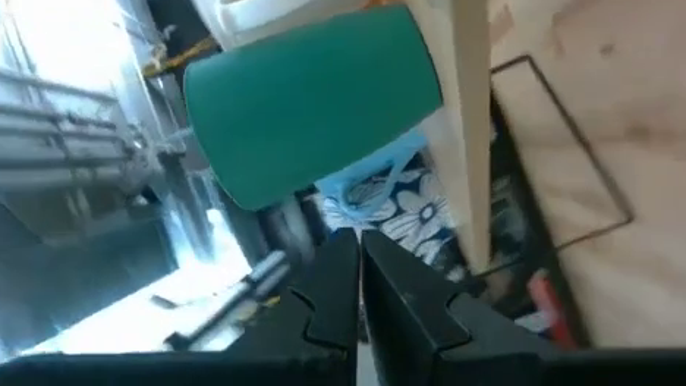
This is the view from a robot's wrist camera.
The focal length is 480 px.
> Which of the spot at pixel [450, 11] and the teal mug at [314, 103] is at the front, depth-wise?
spot at pixel [450, 11]
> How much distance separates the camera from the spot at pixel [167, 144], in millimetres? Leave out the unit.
3457
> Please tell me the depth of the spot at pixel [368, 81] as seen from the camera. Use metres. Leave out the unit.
0.208
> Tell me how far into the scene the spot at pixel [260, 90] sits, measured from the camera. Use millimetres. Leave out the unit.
203
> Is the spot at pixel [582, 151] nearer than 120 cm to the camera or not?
yes
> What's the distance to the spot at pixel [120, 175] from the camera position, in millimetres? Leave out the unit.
2896
